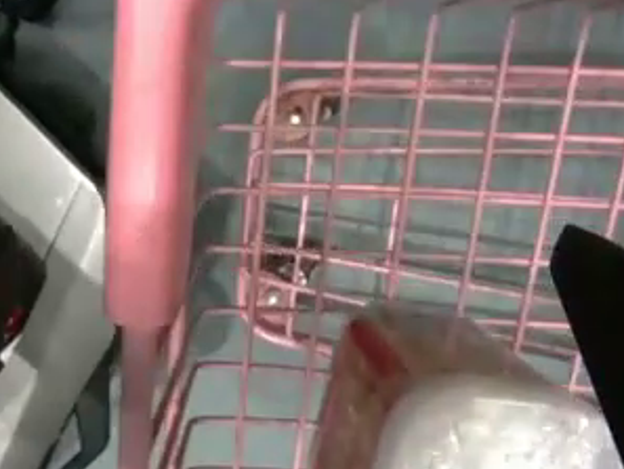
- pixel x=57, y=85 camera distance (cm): 79.5
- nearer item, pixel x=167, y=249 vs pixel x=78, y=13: pixel x=167, y=249
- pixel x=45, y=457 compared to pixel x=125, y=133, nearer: pixel x=125, y=133
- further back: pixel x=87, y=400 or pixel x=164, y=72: pixel x=87, y=400
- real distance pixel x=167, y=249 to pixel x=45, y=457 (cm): 65.9
